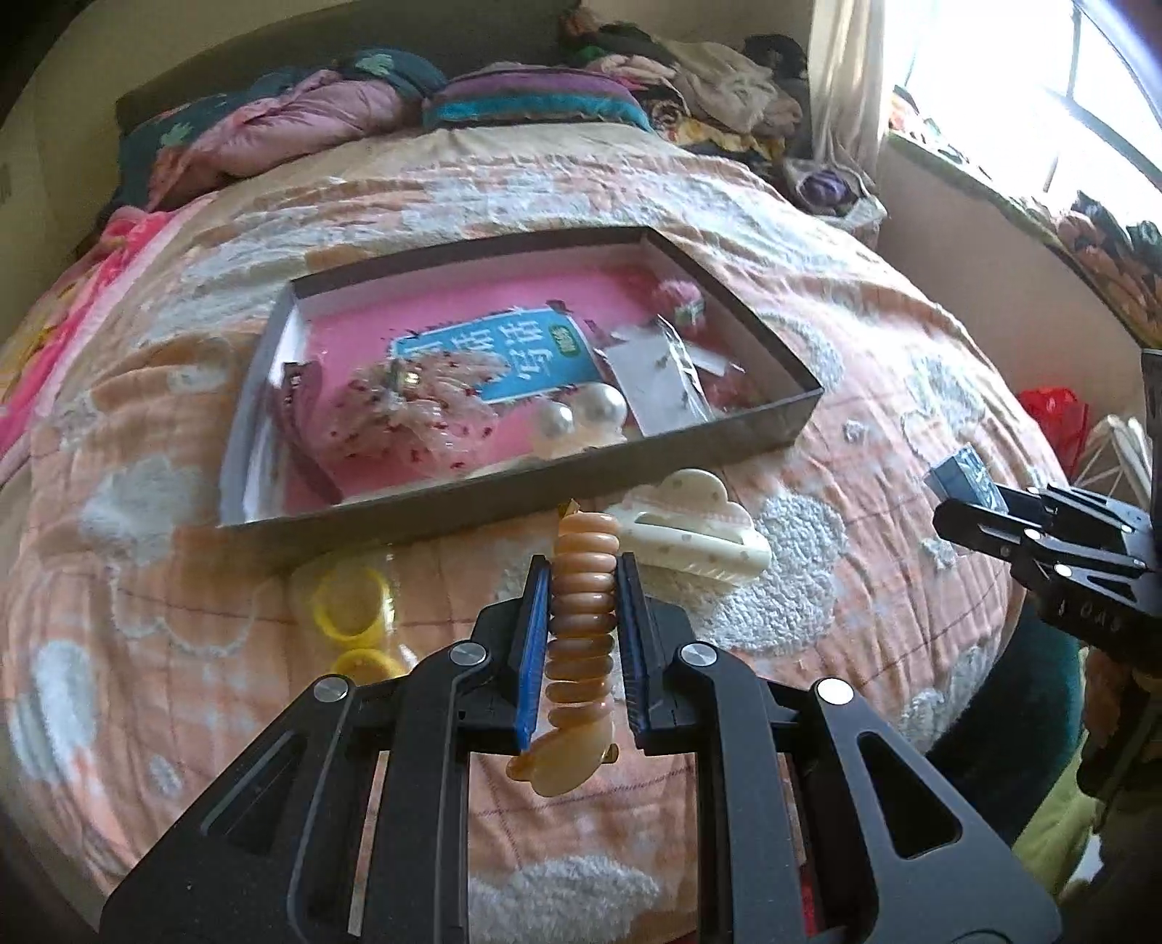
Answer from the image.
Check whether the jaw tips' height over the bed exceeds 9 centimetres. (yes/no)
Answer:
No.
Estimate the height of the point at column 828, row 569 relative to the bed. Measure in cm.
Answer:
It's 0.0 centimetres up.
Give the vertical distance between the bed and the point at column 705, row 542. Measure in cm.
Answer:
Its height is 2.2 centimetres.
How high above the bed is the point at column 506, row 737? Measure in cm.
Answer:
Its height is 9.9 centimetres.
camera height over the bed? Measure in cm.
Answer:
The camera is at 17.7 centimetres.
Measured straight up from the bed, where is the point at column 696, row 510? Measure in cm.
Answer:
Its height is 2.1 centimetres.
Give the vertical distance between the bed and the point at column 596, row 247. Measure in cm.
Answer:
Its height is 2.1 centimetres.
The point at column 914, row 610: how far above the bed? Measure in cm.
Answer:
It's 0.0 centimetres up.
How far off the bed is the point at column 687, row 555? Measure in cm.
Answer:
Its height is 1.8 centimetres.
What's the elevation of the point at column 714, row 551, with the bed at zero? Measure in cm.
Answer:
It's 2.1 centimetres up.
